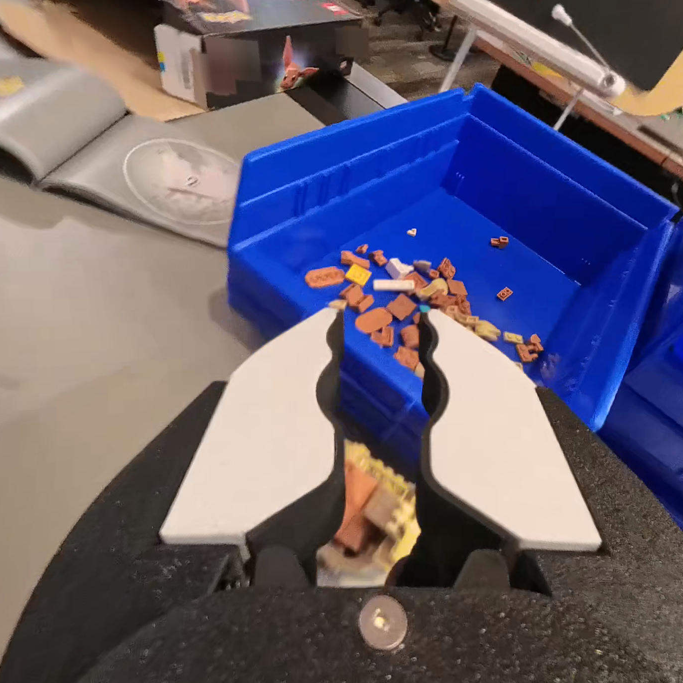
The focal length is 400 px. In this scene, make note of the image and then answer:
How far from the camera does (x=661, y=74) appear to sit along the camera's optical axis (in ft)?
1.182

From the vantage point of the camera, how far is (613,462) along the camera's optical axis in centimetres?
7.2

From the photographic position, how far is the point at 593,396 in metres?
0.176

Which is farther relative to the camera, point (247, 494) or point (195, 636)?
point (247, 494)

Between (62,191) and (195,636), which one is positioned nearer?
(195,636)

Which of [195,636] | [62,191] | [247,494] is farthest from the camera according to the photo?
[62,191]

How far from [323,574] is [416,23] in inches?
182.13

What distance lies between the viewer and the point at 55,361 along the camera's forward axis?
0.866ft

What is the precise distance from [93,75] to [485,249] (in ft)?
1.283

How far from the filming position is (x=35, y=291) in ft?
0.949

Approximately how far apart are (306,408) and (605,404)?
14.7 cm

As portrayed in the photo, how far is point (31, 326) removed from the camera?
27.4 centimetres

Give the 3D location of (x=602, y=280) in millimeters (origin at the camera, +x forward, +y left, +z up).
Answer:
(332, -231, 54)

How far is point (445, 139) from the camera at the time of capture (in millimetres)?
376

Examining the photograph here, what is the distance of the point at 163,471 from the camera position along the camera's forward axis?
7.6cm

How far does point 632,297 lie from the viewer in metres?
0.237

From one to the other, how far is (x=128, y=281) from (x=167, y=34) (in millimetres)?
274

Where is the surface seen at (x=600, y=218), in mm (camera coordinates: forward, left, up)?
(346, -239, 113)

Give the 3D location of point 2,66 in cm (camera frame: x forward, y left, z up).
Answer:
(38.1, 28.7, 23.7)

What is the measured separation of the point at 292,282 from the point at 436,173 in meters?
0.250

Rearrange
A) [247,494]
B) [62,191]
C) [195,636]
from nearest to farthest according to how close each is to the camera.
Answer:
[195,636] < [247,494] < [62,191]

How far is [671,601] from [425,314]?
3.37 inches
